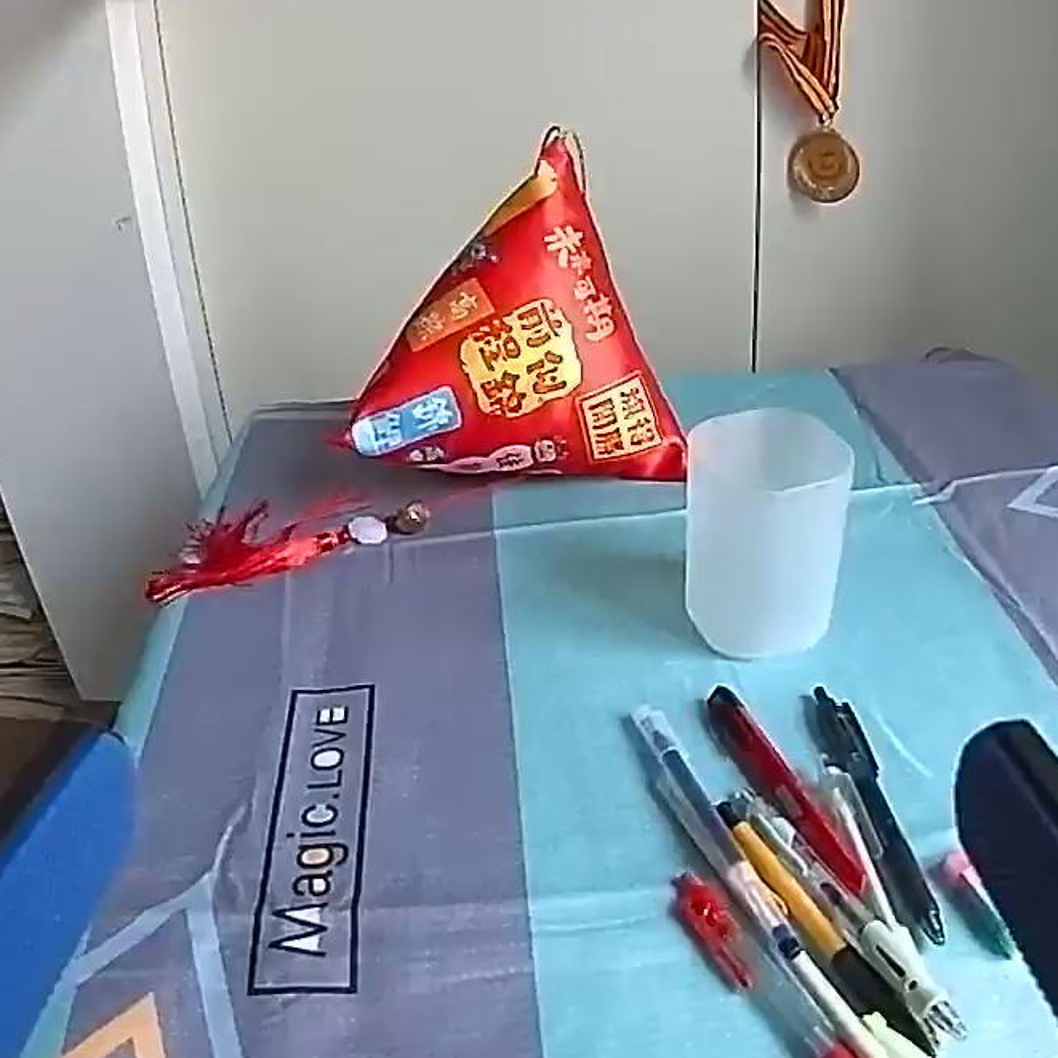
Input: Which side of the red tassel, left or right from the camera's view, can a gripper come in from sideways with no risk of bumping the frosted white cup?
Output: left
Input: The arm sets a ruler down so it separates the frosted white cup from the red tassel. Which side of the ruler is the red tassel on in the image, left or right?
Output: left
